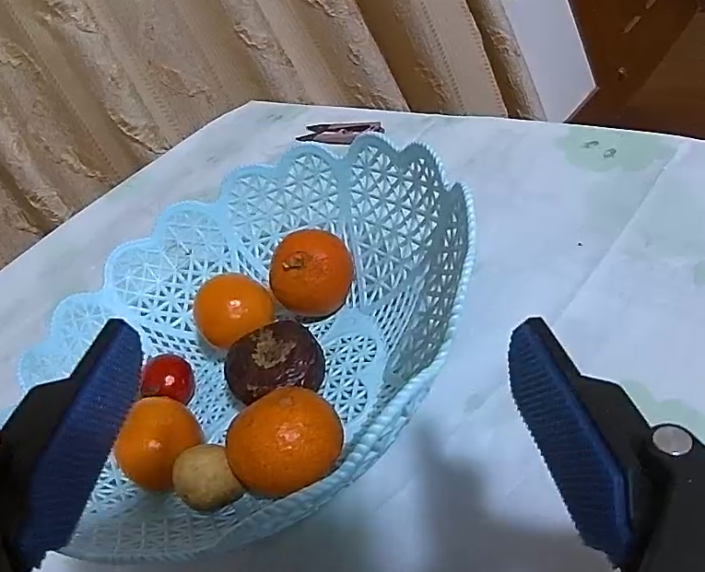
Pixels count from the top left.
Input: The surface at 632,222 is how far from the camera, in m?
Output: 0.210
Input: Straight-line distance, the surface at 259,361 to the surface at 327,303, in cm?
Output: 4.5
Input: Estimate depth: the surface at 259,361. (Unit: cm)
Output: 21.4
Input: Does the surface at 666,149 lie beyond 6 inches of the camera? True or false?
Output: true
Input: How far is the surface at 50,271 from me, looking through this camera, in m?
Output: 0.478
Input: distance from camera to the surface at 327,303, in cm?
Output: 24.5
